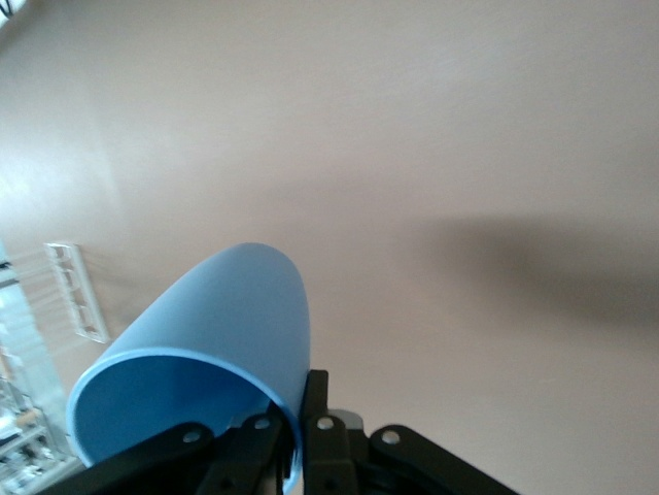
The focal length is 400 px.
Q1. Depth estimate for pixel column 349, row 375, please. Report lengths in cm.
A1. Roughly 45.7 centimetres.

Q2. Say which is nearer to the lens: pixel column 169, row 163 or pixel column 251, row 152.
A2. Pixel column 251, row 152.

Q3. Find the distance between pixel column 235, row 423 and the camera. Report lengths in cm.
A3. Roughly 13.7 centimetres.

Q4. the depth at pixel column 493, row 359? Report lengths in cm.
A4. Roughly 34.3 centimetres.

